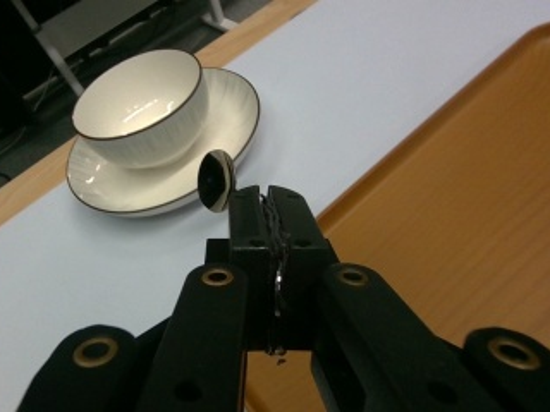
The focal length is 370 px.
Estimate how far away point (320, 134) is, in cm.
31.5
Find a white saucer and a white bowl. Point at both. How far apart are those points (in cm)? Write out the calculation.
White saucer: pixel (126, 193), depth ≈ 32.2 cm
White bowl: pixel (138, 117), depth ≈ 34.9 cm
Gap in the image plane ≈ 7.2 cm
Depth gap = 34.9 - 32.2 = 2.7 cm
Straight-line distance = sqrt(gap in the image plane^2 + depth gap^2) = sqrt(7.2^2 + 2.7^2) = 7.7 cm
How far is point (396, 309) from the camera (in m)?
0.065
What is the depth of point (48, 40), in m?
1.503
